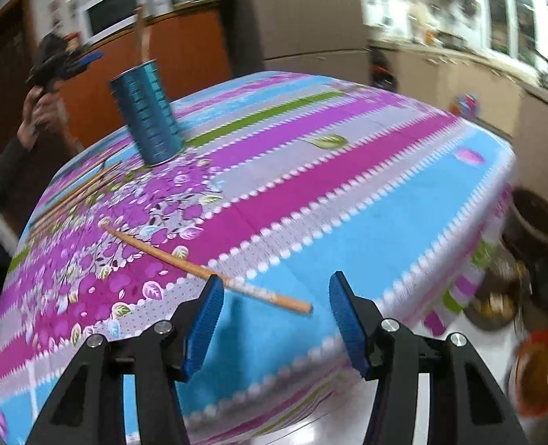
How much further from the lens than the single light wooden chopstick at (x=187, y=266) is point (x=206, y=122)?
About 226 mm.

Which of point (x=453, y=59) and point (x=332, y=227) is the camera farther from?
Point (x=453, y=59).

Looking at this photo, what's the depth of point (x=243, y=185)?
About 221 mm.

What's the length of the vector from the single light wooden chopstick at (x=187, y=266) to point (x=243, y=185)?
About 94 mm.

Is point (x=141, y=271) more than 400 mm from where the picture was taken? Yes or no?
No.

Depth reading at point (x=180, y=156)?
About 301 mm.

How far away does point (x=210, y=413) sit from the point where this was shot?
About 90 mm.

